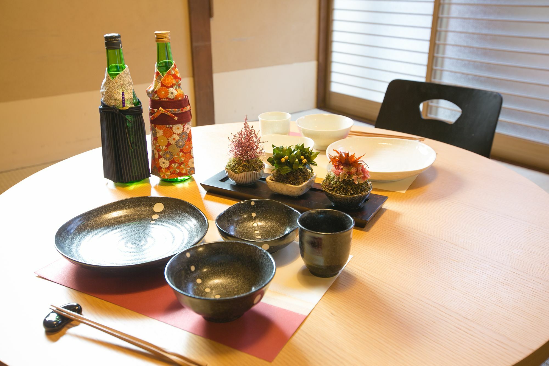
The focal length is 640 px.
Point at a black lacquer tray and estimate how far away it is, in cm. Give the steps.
Location: (294, 202)
Opposite edges: (202, 182), (378, 210)
Size in pixels = √((378 − 202)² + (210 − 182)²) = 178 px
Real size ≈ 29.7 cm
Depth = focal length × real size ÷ size in pixels = 640 × 29.7 ÷ 178 = 106.8 cm
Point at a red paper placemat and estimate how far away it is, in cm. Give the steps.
Location: (169, 311)
Opposite edges: (37, 271), (287, 339)
Size in pixels = √((287 − 37)² + (339 − 271)²) = 259 px
Real size ≈ 32.8 cm
Depth = focal length × real size ÷ size in pixels = 640 × 32.8 ÷ 259 = 81.1 cm
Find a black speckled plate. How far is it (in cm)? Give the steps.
Location: (131, 233)
Opposite edges: (55, 246), (207, 221)
Size in pixels = √((207 − 55)² + (246 − 221)²) = 154 px
Real size ≈ 22.8 cm
Depth = focal length × real size ÷ size in pixels = 640 × 22.8 ÷ 154 = 94.8 cm
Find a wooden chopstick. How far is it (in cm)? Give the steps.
Location: (129, 339)
Opposite edges: (50, 306), (205, 365)
Size in pixels = √((205 − 50)² + (365 − 306)²) = 166 px
Real size ≈ 19.6 cm
Depth = focal length × real size ÷ size in pixels = 640 × 19.6 ÷ 166 = 75.6 cm
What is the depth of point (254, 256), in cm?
81.9
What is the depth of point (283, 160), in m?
1.021
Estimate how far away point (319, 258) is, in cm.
83.9
